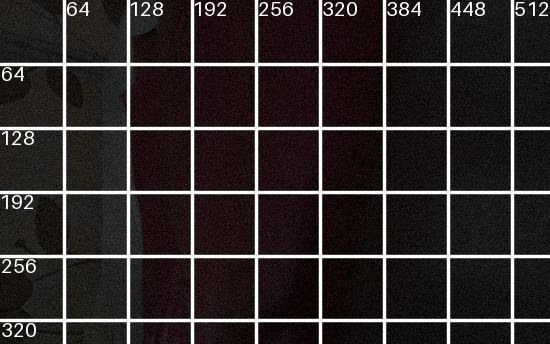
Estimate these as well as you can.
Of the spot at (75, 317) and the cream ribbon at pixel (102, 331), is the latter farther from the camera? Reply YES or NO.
NO.
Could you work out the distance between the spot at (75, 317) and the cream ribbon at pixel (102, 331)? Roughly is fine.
20cm.
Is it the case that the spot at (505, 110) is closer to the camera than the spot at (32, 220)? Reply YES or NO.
YES.
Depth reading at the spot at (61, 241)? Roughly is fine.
60cm.
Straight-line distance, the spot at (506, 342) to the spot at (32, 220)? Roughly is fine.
75cm.
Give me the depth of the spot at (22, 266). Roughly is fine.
56cm.
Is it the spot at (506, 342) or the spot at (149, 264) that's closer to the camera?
The spot at (506, 342).
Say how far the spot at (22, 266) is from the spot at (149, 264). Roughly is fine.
54cm.
